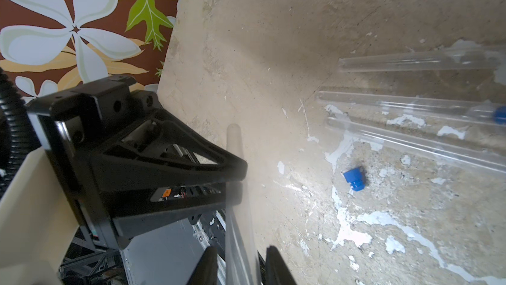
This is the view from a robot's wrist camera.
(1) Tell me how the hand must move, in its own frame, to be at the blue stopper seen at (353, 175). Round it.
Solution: Move 12 cm to the right, 3 cm down and 11 cm forward.
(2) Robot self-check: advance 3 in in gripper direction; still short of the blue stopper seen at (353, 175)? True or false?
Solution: True.
